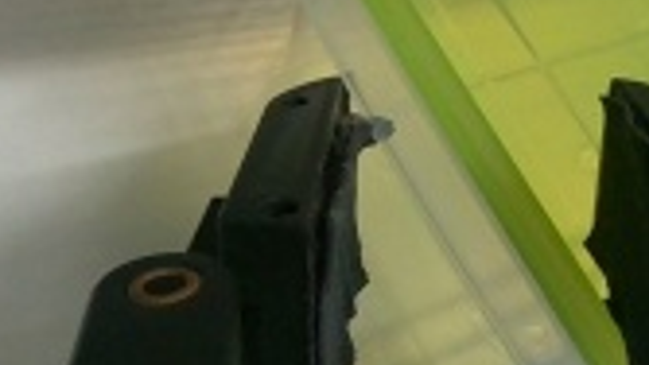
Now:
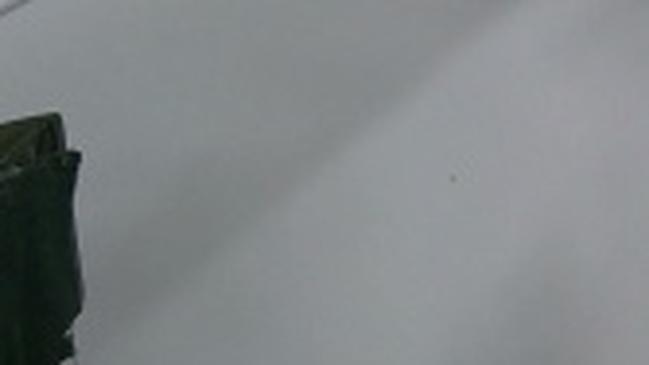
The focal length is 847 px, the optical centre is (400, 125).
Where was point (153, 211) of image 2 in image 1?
out of view
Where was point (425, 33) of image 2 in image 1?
out of view
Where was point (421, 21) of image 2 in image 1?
out of view
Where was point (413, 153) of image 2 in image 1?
out of view
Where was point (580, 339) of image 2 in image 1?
out of view
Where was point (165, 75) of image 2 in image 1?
out of view
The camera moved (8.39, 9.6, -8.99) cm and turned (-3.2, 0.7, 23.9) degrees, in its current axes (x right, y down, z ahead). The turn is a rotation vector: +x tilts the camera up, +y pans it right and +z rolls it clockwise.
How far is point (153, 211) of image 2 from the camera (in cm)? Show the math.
Same point in image 1: out of view, so can't triangulate
Estimated depth ≈ 18.4 cm
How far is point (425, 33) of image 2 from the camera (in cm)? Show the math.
Same point in image 1: out of view, so can't triangulate
Estimated depth ≈ 23.4 cm
